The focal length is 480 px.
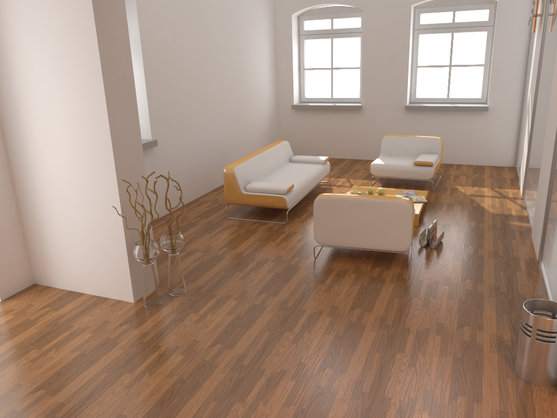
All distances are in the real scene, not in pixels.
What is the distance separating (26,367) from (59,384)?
0.36 meters

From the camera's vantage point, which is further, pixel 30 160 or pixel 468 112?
pixel 468 112

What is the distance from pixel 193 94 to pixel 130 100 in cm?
294

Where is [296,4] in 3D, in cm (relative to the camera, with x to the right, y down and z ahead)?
(32, -367, 865)

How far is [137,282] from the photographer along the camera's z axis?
13.2 feet

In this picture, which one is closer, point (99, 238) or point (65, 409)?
point (65, 409)

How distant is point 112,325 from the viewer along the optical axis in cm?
368

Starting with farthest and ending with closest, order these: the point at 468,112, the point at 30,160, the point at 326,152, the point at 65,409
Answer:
1. the point at 326,152
2. the point at 468,112
3. the point at 30,160
4. the point at 65,409

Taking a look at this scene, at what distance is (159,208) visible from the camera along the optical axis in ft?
20.0

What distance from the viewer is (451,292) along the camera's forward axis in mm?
4010

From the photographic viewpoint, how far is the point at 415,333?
344cm

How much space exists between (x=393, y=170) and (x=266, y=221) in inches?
88.0

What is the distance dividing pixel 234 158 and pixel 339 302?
14.6 feet

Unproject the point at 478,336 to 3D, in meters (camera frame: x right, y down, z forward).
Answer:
(1.40, 0.89, 3.39)

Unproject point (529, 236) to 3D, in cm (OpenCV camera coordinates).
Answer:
(266, 29, 512)

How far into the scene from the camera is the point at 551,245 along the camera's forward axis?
3990 mm

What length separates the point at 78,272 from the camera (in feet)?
13.7

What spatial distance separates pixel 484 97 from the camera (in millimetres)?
8238

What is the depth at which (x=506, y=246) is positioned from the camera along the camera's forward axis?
488 cm

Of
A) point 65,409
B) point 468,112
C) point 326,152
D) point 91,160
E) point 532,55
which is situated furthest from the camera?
point 326,152

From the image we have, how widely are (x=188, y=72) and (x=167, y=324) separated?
388cm

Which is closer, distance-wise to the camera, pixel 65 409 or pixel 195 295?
pixel 65 409

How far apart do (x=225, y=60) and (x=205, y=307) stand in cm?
460
